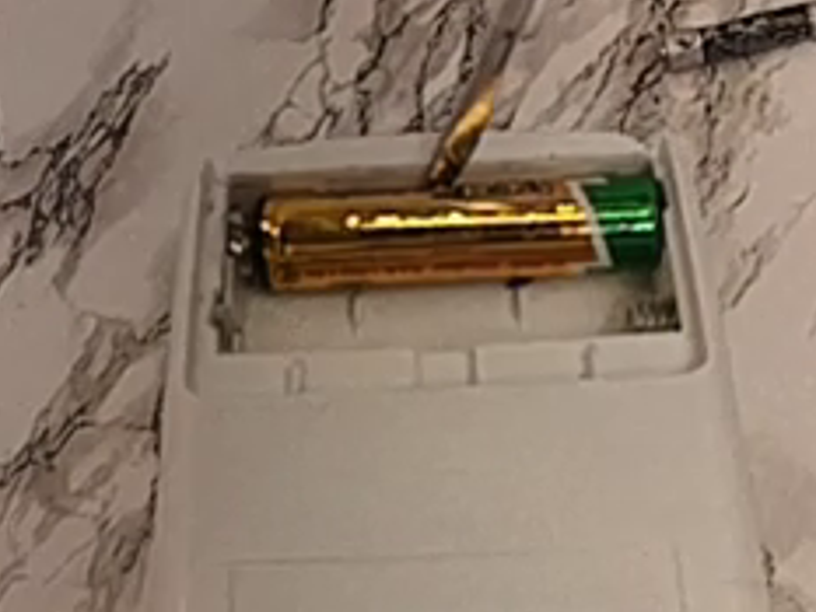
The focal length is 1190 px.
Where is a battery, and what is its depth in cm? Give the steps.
Location: (502, 232)
Edges: (250, 245), (663, 223)
Size in pixels = sqrt((663 - 250)**2 + (245 - 223)**2) = 414 px
True size ~ 4.3 cm
Distance = focal length * true size / size in pixels = 1190 * 4.3 / 414 = 12.4 cm
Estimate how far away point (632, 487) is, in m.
0.098
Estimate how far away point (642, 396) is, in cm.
10.3
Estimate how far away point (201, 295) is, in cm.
11.6
